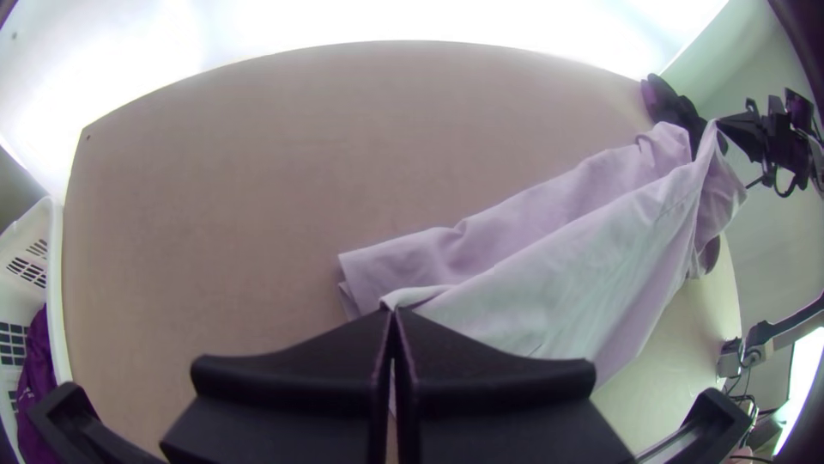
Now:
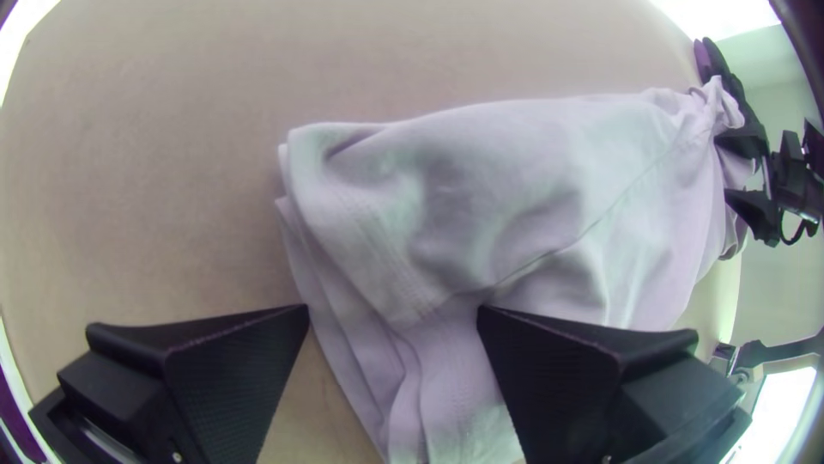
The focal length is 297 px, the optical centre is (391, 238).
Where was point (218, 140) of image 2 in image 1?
[296, 250]
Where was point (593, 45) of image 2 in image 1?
[529, 144]
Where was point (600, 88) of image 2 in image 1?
[536, 177]
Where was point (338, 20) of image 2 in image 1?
[357, 172]
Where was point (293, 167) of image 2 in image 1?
[347, 264]
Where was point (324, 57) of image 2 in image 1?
[352, 198]
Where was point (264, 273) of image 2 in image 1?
[331, 326]
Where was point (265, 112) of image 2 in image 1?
[323, 233]
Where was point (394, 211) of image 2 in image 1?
[402, 282]
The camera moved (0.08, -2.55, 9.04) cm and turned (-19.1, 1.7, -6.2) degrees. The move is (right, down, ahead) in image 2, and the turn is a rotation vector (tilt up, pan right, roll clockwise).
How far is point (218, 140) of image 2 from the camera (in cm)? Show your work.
In image 1: (296, 250)
Lens distortion: too large to triangulate
Estimated depth ≈ 10.3 cm
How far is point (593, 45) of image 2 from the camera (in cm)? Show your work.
In image 1: (529, 144)
Lens distortion: too large to triangulate
Estimated depth ≈ 15.0 cm
